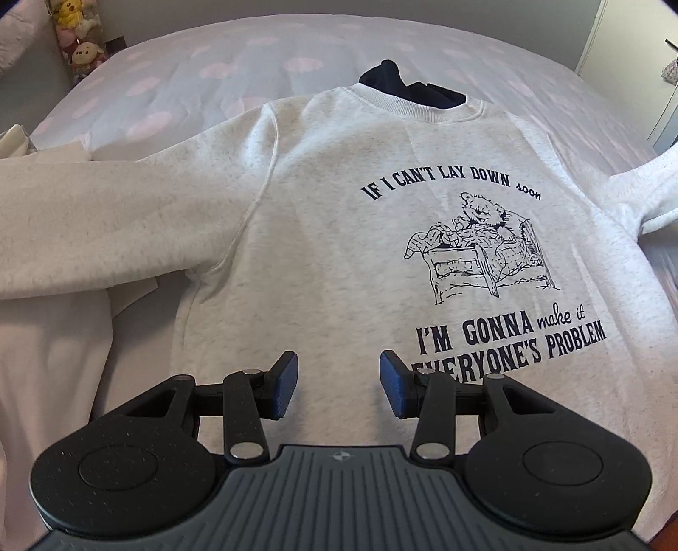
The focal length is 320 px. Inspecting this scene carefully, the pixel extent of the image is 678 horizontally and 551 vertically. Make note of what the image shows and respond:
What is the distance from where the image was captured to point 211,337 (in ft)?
0.644

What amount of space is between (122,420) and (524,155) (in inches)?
17.52

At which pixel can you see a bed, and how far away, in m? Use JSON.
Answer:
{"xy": [219, 63], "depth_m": 0.453}

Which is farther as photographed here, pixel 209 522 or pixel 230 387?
pixel 230 387

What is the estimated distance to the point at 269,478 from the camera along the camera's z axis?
0.170ft

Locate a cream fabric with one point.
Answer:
(50, 338)

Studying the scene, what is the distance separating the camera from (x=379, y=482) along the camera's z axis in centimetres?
5.1

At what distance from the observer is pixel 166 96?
1.252ft

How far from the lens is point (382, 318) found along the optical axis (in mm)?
214

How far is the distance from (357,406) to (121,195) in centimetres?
23.0

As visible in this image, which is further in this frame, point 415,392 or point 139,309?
point 139,309

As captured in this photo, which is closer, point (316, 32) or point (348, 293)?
point (348, 293)

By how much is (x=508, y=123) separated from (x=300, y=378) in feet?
1.369

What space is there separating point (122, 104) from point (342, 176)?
43.1 centimetres

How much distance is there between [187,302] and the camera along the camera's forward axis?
0.213 metres

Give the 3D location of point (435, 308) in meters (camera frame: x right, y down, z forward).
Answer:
(0.071, 0.024, 0.224)

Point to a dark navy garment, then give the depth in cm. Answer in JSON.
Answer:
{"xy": [384, 77], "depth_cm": 33.8}

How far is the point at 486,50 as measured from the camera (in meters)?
0.664

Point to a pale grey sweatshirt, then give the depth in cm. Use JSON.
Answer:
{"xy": [330, 237], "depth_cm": 24.8}

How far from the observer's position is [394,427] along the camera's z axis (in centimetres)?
17.3

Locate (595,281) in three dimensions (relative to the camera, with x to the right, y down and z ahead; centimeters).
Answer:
(26.8, 0.4, 25.0)
